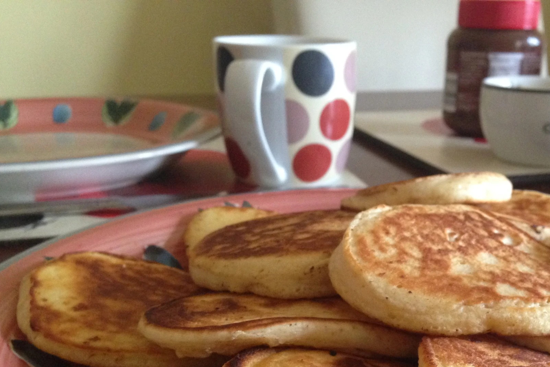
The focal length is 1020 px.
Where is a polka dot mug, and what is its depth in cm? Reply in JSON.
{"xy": [286, 108], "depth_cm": 67.0}
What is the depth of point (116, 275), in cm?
49.3
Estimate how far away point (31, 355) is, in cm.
43.5
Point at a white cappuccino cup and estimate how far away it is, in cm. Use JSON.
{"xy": [548, 118], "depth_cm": 74.4}
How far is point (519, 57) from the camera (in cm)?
84.6
